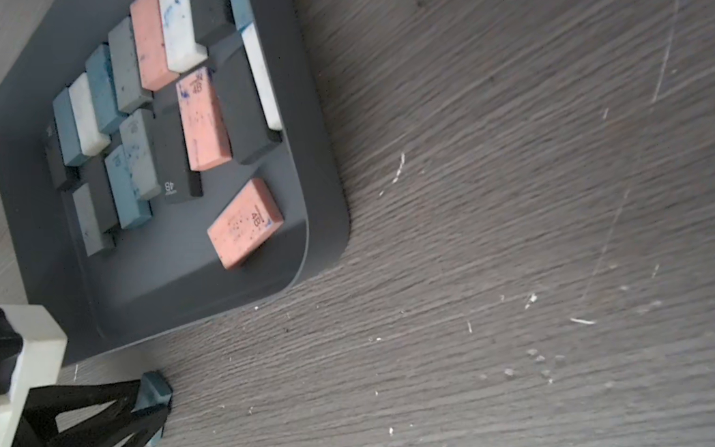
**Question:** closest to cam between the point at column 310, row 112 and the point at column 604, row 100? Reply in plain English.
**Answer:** Should be the point at column 604, row 100.

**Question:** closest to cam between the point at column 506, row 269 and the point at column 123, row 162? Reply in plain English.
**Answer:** Should be the point at column 506, row 269.

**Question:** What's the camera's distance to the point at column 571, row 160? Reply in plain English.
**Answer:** Estimated at 0.167 m.

